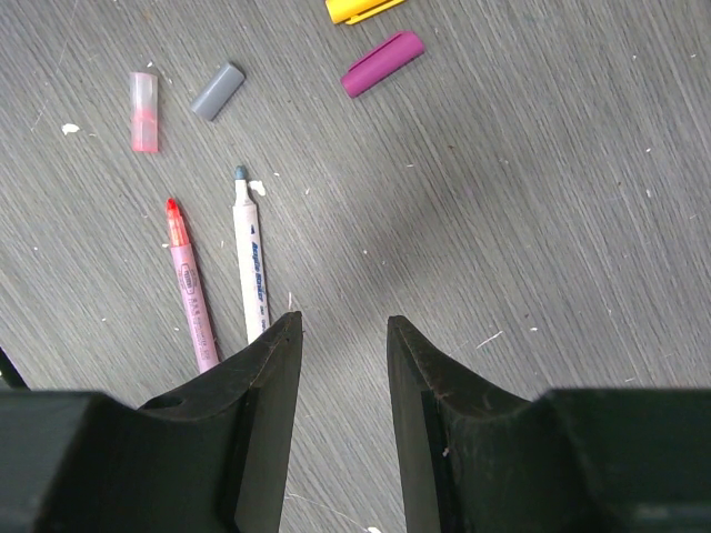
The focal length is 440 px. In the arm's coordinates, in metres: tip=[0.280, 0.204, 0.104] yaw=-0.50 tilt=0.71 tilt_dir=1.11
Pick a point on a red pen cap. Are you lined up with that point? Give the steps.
Red pen cap: at (144, 83)
Spot straight below the gripper: (350, 275)
Error right in the picture ≈ -0.103 m
Error up in the picture ≈ 0.100 m
Picture right, in the arm's axes = (cos(yaw), sin(yaw)) = (cos(-0.50), sin(-0.50)) = (0.878, -0.479)
Picture up, in the arm's axes = (-sin(yaw), cos(yaw)) = (0.479, 0.878)
Move = error right × picture right + error up × picture up = -0.103 × (0.878, -0.479) + 0.100 × (0.479, 0.878) = (-0.043, 0.137) m
Goal = tip + move = (0.280, 0.204) + (-0.043, 0.137) = (0.237, 0.341) m
Length of the move = √((-0.043)² + 0.137²) = 0.144 m
Lined up (within 0.02 m)? 0.144 ≥ 0.02, so no
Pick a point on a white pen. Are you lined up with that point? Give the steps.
White pen: at (246, 208)
Spot straight below the gripper: (350, 275)
Error right in the picture ≈ -0.055 m
Error up in the picture ≈ 0.037 m
Picture right, in the arm's axes = (cos(yaw), sin(yaw)) = (cos(-0.50), sin(-0.50)) = (0.878, -0.479)
Picture up, in the arm's axes = (-sin(yaw), cos(yaw)) = (0.479, 0.878)
Move = error right × picture right + error up × picture up = -0.055 × (0.878, -0.479) + 0.037 × (0.479, 0.878) = (-0.031, 0.059) m
Goal = tip + move = (0.280, 0.204) + (-0.031, 0.059) = (0.249, 0.263) m
Length of the move = √((-0.031)² + 0.059²) = 0.067 m
Lined up (within 0.02 m)? 0.067 ≥ 0.02, so no
